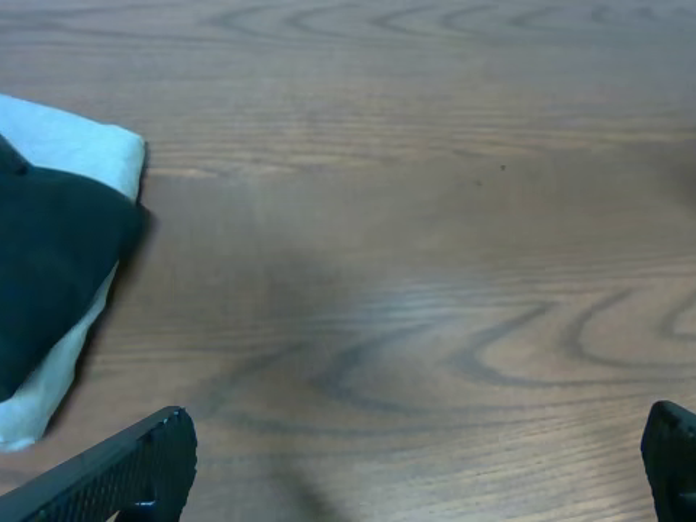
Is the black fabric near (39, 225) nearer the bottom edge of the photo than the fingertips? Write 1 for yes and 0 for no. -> 0
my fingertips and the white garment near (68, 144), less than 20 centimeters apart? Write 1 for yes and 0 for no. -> 0
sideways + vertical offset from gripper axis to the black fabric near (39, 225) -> left by 24.5 centimeters; down by 4.3 centimeters
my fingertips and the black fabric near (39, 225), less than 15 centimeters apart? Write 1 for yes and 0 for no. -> 0
